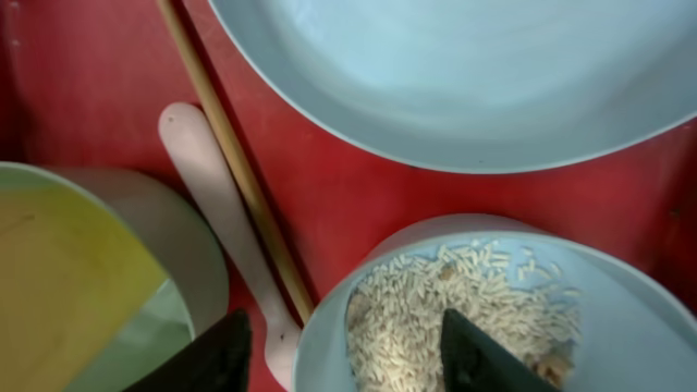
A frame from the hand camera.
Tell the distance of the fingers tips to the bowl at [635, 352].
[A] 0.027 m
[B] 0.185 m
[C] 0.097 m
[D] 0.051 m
C
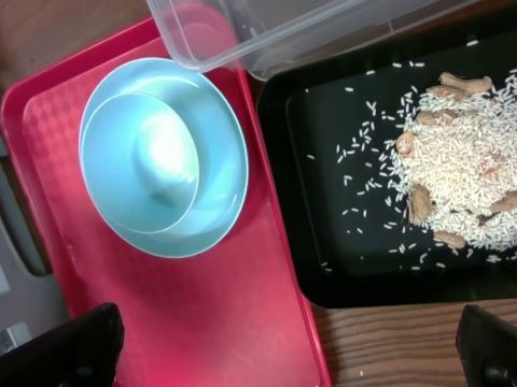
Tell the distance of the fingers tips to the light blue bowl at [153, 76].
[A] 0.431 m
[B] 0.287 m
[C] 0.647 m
B
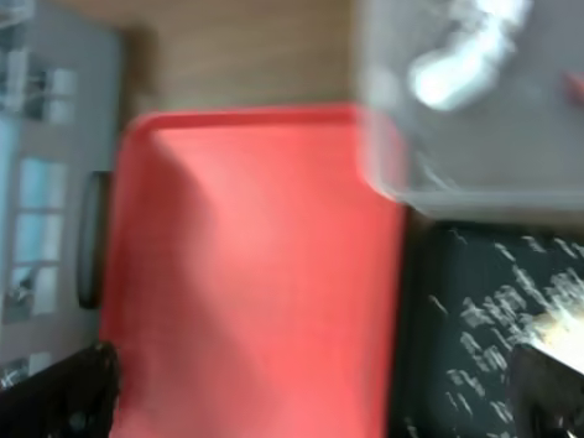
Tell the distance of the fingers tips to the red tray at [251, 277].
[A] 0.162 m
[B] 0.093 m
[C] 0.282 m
C
